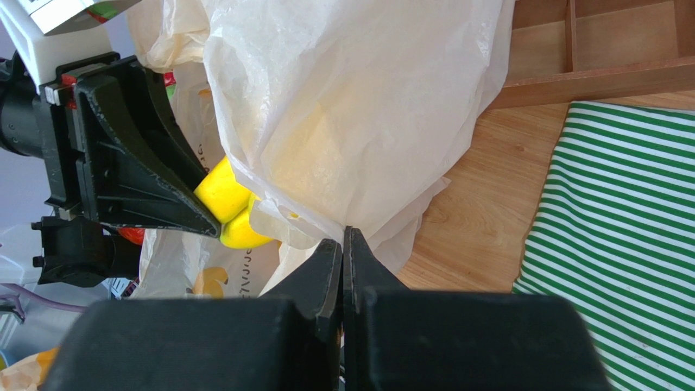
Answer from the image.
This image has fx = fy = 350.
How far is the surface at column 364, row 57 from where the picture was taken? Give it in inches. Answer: 5.6 inches
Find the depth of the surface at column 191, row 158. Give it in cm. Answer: 24.5 centimetres
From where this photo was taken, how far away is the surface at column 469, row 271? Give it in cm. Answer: 35.0 centimetres
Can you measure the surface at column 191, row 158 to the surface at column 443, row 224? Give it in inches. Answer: 10.0 inches
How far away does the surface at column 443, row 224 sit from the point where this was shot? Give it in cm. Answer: 37.1 centimetres
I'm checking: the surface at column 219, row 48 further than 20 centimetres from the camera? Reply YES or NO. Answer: NO
